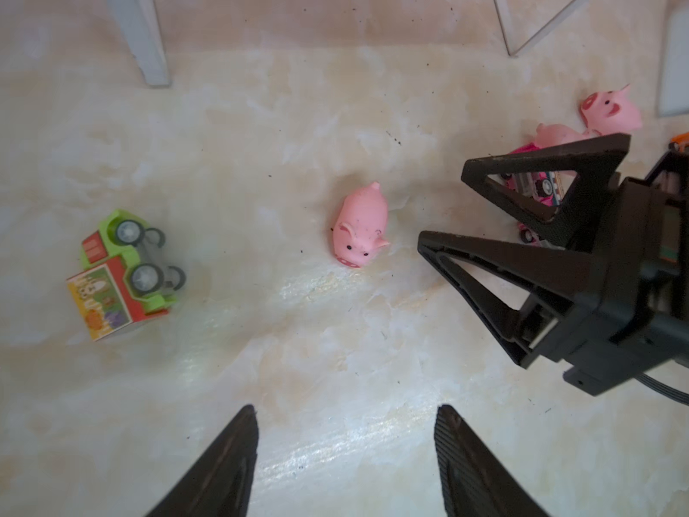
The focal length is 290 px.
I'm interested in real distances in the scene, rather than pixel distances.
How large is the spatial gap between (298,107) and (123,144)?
104 millimetres

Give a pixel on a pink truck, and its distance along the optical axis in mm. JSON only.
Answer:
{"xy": [536, 188], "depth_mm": 215}

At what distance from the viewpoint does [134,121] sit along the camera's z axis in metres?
0.17

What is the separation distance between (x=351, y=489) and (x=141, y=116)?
24.2cm

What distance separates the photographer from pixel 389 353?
0.640 feet

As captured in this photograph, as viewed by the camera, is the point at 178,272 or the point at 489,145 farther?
the point at 489,145

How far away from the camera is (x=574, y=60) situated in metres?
0.28

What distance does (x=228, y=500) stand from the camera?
7.5 centimetres

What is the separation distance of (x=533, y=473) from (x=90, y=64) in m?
0.39

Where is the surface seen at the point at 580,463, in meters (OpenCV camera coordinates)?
(0.190, 0.154, 0.232)

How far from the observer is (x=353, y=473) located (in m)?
0.18

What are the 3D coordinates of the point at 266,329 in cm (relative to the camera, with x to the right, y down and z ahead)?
(-4.7, 4.0, 17.5)

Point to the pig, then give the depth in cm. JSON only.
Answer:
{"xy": [360, 227], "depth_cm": 17.2}

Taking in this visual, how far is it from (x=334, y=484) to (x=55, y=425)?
0.486ft

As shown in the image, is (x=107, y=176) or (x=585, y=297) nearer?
(x=585, y=297)

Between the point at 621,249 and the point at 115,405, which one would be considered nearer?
the point at 621,249

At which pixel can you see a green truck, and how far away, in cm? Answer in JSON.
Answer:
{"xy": [122, 275], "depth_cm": 13.4}

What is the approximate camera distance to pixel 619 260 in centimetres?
9.9

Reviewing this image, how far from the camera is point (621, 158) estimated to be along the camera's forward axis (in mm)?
126

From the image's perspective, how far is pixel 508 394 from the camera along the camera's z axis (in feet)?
0.72
